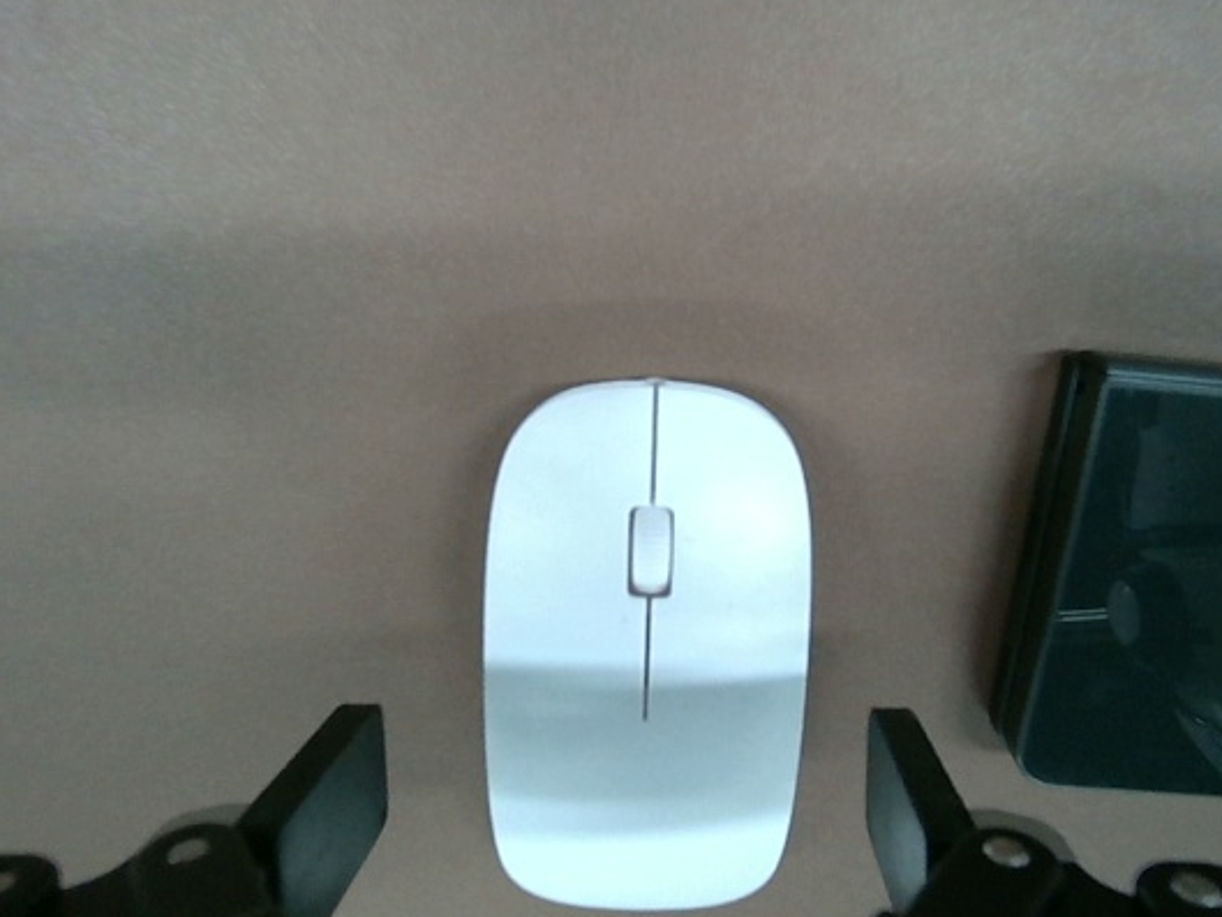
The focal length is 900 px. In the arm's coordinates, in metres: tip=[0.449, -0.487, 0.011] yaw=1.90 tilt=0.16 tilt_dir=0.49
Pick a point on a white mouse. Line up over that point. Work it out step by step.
White mouse: pixel (647, 638)
Going straight down, the gripper lands at: (625, 766)
Error right in the image ≈ 0.005 m
Error up in the image ≈ 0.029 m
Image right, in the arm's axes = (cos(yaw), sin(yaw)) = (cos(1.90), sin(1.90)) = (-0.323, 0.946)
Image up, in the arm's axes = (-sin(yaw), cos(yaw)) = (-0.946, -0.323)
Move = error right × image right + error up × image up = 0.005 × (-0.323, 0.946) + 0.029 × (-0.946, -0.323) = (-0.029, -0.005) m
Target = tip + move = (0.449, -0.487) + (-0.029, -0.005) = (0.420, -0.492) m
Distance to move = √((-0.029)² + (-0.005)²) = 0.029 m
Lined up already (within 0.02 m)? 0.029 ≥ 0.02, so no
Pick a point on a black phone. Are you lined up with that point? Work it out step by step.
Black phone: pixel (1204, 583)
Going straight down, the gripper lands at: (625, 766)
Error right in the image ≈ 0.105 m
Error up in the image ≈ 0.033 m
Image right, in the arm's axes = (cos(yaw), sin(yaw)) = (cos(1.90), sin(1.90)) = (-0.323, 0.946)
Image up, in the arm's axes = (-sin(yaw), cos(yaw)) = (-0.946, -0.323)
Move = error right × image right + error up × image up = 0.105 × (-0.323, 0.946) + 0.033 × (-0.946, -0.323) = (-0.065, 0.089) m
Target = tip + move = (0.449, -0.487) + (-0.065, 0.089) = (0.384, -0.398) m
Distance to move = √((-0.065)² + 0.089²) = 0.110 m
Lined up (within 0.02 m)? 0.110 ≥ 0.02, so no
